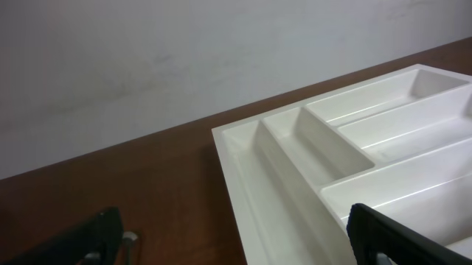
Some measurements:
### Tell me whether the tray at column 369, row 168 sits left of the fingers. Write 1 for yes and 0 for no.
0

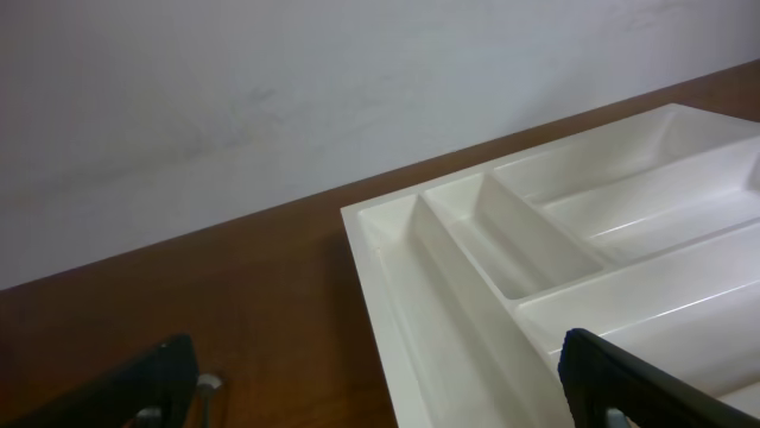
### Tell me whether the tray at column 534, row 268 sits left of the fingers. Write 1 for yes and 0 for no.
0

